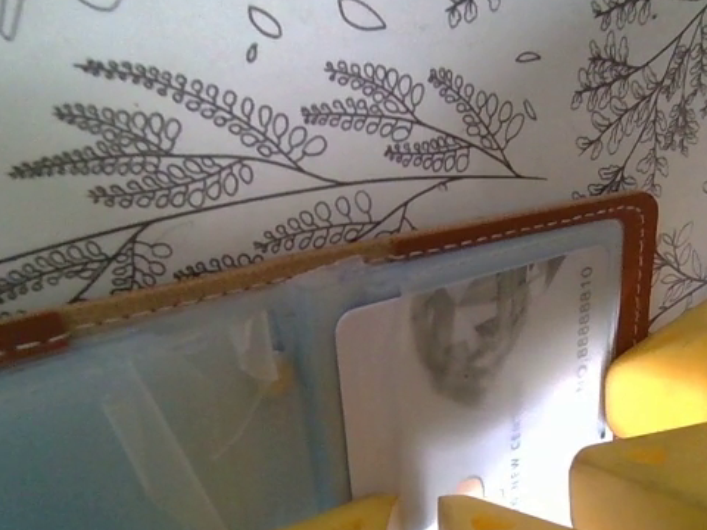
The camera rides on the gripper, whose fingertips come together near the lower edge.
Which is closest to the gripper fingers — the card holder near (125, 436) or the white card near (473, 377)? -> The white card
